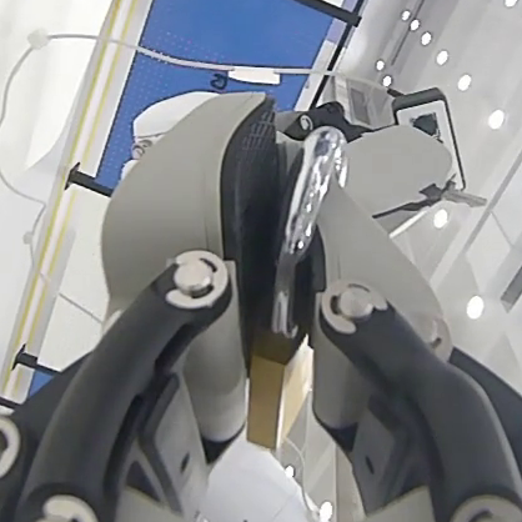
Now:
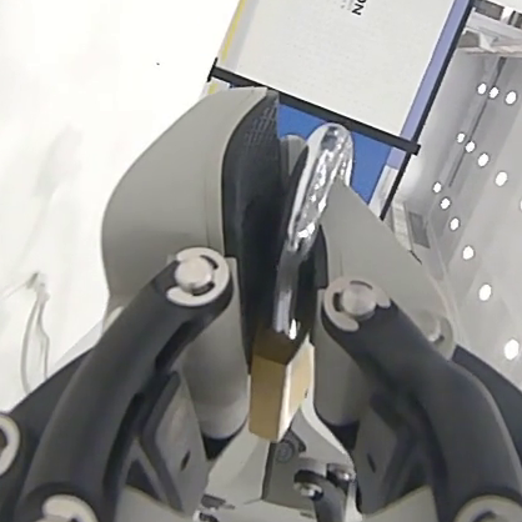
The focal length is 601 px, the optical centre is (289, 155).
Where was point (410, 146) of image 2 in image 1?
[351, 18]
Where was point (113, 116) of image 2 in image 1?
out of view
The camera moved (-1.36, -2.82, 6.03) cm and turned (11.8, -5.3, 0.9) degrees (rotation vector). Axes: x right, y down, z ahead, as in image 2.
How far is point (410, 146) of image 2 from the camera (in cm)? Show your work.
Match in image 1: (351, 18)
Lens distortion: small
Corrected for the turn = (351, 18) rotated by (-11.8, 5.3, -0.9) degrees = (405, 142)
Parallax in x = 405 - 410 = -5 px, too small to triangulate
Estimated depth ≈ 305.8 cm
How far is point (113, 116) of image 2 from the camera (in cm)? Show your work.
Match in image 1: out of view, so can't triangulate
Estimated depth ≈ 37.5 cm
